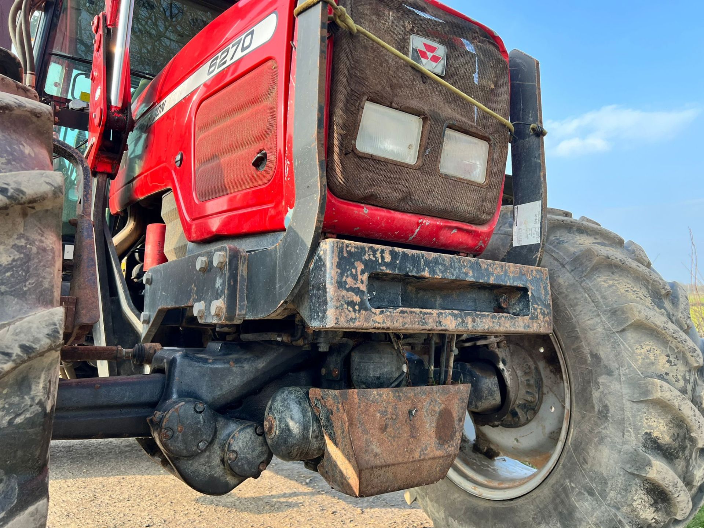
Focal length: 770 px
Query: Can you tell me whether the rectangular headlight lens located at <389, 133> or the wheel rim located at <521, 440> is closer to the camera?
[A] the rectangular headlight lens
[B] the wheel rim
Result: [A]
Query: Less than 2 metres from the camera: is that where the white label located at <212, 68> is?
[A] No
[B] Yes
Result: [A]
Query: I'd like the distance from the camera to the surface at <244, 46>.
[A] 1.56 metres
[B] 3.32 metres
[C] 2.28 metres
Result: [C]
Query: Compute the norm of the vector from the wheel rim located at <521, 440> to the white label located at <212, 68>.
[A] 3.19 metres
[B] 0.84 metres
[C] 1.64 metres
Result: [C]
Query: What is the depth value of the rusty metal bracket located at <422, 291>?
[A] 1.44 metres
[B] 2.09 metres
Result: [B]
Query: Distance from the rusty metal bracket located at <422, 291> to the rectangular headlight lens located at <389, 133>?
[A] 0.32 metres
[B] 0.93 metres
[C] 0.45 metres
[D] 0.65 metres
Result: [C]
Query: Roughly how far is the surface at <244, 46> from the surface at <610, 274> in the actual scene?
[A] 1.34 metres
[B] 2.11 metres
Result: [A]
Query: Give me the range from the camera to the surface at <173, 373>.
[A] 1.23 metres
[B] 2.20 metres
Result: [B]
